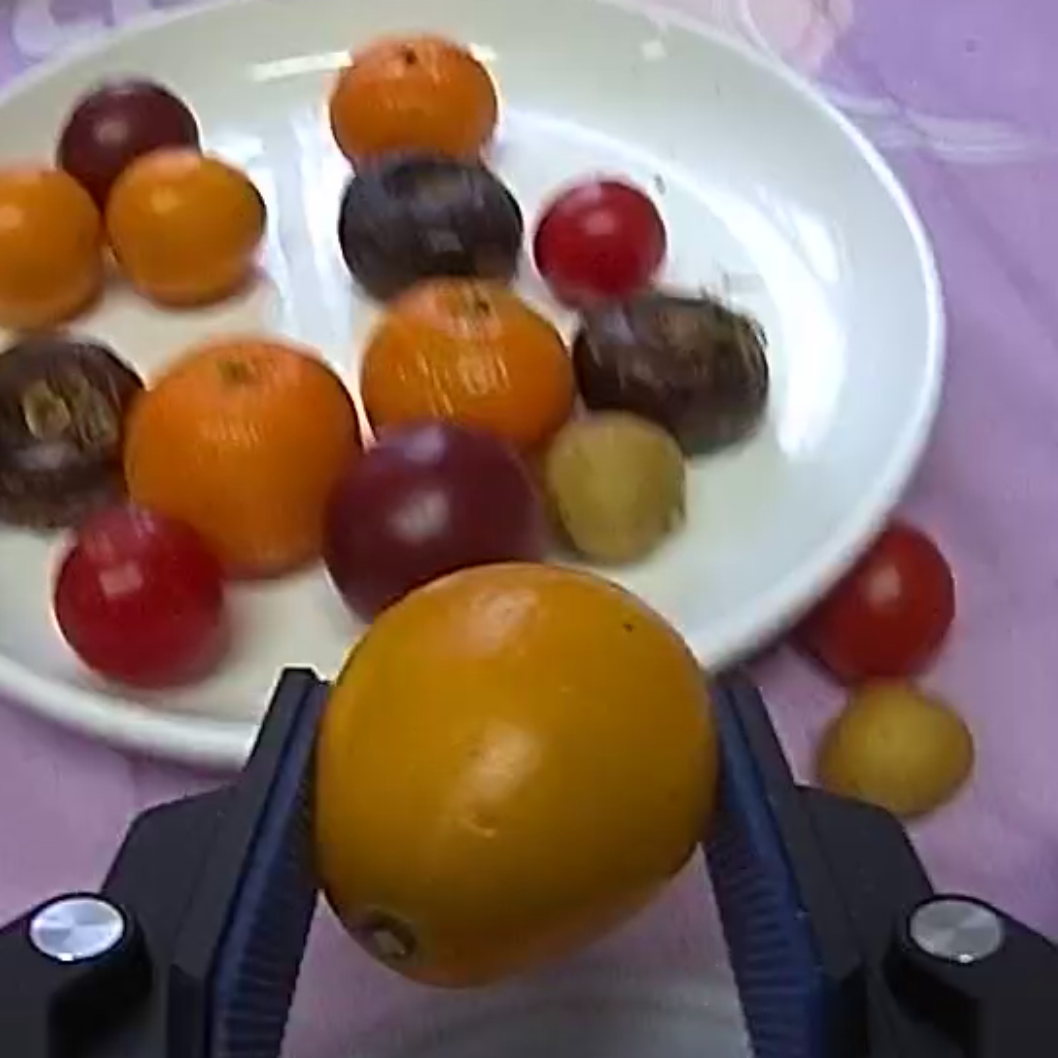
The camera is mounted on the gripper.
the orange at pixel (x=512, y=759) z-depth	10 centimetres.
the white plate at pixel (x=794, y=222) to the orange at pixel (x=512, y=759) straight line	23 centimetres.
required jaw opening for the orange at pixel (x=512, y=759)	4 centimetres.
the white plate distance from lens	30 centimetres.
